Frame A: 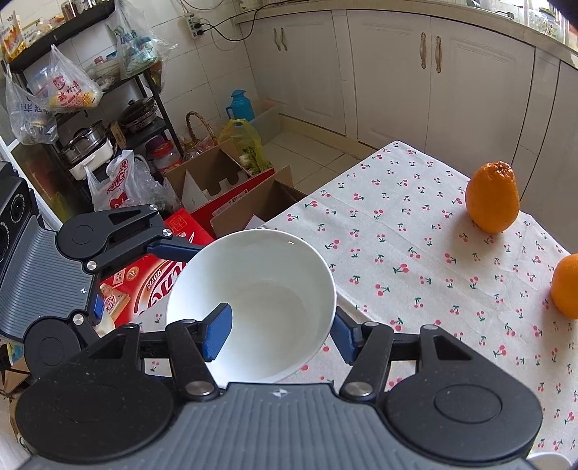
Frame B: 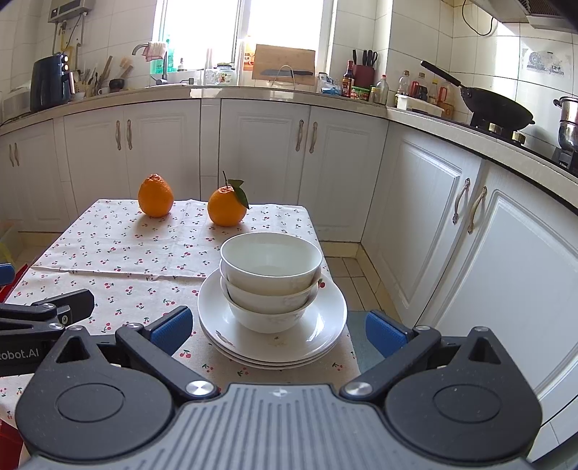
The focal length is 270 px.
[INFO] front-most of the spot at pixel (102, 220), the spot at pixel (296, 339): the spot at pixel (296, 339)
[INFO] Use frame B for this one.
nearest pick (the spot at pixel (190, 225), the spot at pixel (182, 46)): the spot at pixel (190, 225)
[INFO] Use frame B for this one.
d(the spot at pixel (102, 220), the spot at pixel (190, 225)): 22.5 centimetres
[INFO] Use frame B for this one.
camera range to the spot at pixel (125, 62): 115.8 centimetres
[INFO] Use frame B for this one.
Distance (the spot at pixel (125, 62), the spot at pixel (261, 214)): 149.2 centimetres
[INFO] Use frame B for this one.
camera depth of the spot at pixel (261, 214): 62.4 centimetres
